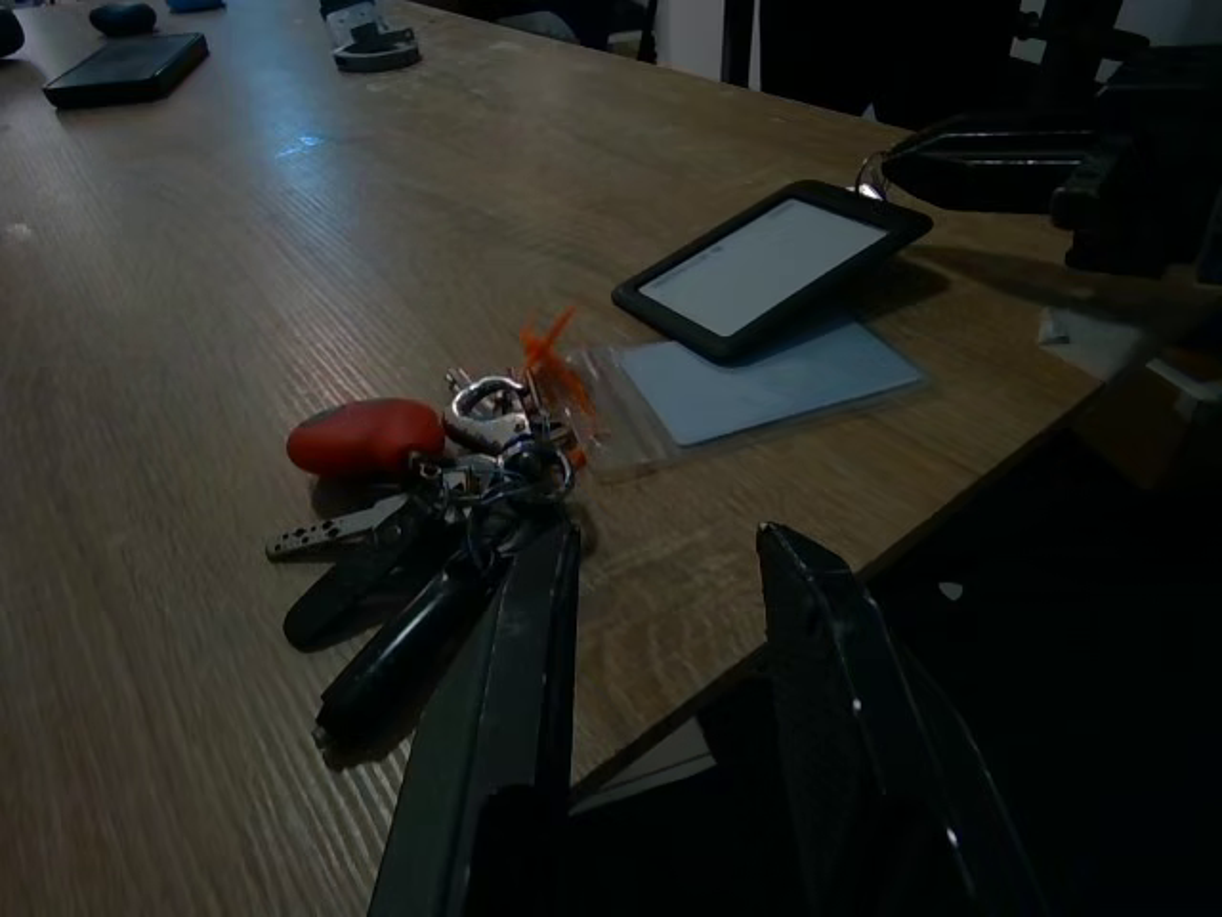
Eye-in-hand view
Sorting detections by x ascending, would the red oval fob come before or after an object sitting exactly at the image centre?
Before
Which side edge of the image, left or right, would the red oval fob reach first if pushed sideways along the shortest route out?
Left
